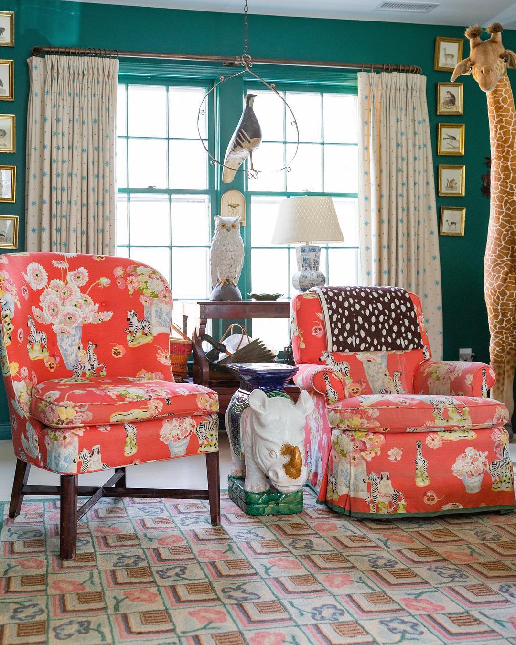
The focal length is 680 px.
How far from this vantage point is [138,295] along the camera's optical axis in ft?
9.48

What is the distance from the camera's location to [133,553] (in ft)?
7.54

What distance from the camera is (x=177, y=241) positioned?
15.5 feet

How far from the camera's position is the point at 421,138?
15.6 ft

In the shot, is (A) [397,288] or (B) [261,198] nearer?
(A) [397,288]

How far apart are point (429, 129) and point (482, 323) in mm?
1467

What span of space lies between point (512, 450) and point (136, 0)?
145 inches

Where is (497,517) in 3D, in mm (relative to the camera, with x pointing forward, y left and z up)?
(2740, -962, -783)

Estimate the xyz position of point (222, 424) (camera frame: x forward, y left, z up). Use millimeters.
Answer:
(4582, 236, -689)

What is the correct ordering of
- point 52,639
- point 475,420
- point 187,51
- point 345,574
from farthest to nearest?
point 187,51, point 475,420, point 345,574, point 52,639

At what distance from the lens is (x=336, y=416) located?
2.72m

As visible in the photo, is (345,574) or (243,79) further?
(243,79)

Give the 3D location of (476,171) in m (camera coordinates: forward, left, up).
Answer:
(5.01, -1.61, 1.11)

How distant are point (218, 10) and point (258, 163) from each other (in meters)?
1.03

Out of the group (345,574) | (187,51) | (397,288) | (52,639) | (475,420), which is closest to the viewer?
(52,639)

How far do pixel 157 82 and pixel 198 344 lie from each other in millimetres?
1888

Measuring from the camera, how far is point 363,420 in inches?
104

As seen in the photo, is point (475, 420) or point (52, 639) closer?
point (52, 639)

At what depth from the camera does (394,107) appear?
471 centimetres

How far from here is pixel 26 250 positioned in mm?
4281

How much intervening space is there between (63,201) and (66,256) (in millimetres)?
1580

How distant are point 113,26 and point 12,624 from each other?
385cm

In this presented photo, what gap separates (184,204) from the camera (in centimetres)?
476
